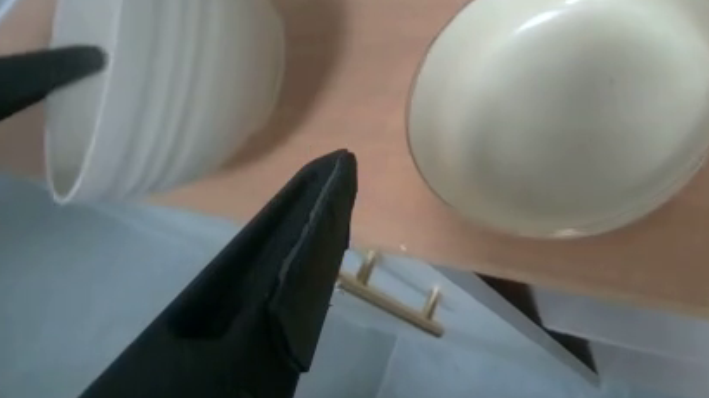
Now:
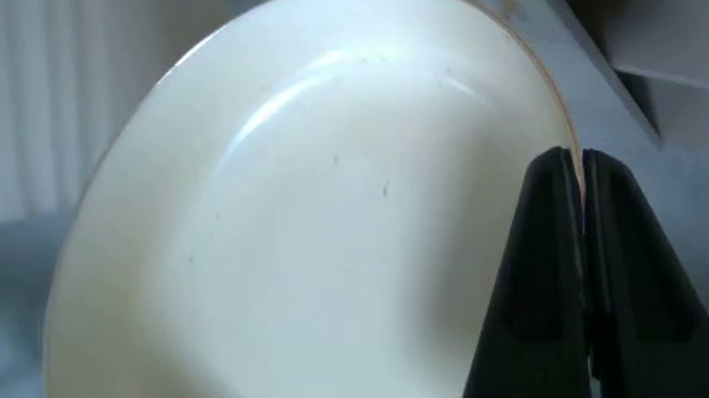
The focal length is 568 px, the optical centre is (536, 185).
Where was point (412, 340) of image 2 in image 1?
out of view
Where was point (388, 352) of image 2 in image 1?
out of view
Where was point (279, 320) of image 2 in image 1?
out of view
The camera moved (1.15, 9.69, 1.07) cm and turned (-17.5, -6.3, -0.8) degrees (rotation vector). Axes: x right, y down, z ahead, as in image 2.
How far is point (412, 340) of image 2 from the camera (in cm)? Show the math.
Same point in image 1: out of view, so can't triangulate
Depth by eye: about 15.8 cm
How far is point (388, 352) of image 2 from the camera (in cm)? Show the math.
Same point in image 1: out of view, so can't triangulate
Depth by eye: about 15.8 cm
